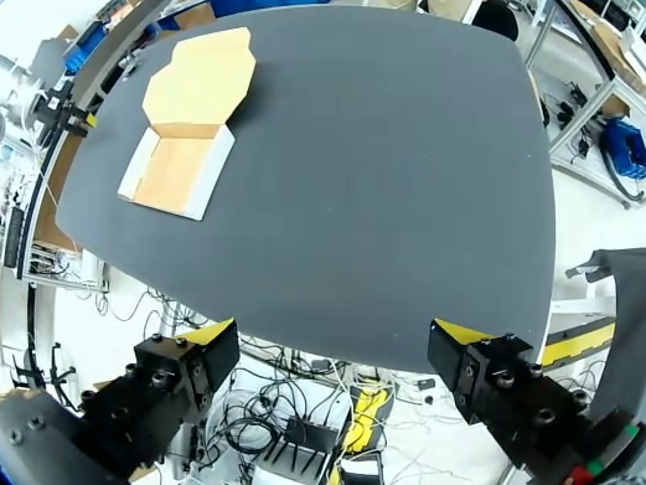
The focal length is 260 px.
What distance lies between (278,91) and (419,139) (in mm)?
248

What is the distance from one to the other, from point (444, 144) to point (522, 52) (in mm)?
397

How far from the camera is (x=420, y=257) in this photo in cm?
29.1

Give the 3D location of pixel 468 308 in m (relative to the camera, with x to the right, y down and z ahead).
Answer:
(0.170, 0.079, 0.267)

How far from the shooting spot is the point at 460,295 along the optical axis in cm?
27.2

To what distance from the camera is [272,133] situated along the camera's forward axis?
0.366 m

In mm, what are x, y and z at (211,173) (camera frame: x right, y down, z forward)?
(-164, -100, 347)

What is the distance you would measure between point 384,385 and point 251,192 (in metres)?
0.905

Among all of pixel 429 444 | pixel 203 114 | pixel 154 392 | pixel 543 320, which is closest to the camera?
pixel 154 392

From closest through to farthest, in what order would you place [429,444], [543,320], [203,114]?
[543,320] < [203,114] < [429,444]

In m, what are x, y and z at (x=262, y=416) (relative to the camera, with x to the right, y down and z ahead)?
(-0.255, 0.704, 0.872)

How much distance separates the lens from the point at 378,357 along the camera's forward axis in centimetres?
27.5

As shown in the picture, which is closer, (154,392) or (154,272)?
(154,392)

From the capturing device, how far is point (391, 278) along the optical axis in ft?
0.958

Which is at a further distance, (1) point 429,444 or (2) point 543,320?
(1) point 429,444

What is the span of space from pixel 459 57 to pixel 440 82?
10.0 cm

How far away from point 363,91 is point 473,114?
17.6 cm

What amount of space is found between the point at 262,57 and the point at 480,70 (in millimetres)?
423

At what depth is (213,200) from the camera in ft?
1.173

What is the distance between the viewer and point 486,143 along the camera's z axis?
304mm

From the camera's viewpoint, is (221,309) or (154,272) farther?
(154,272)

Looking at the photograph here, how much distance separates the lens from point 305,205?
33.0cm

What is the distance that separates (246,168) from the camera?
359 mm
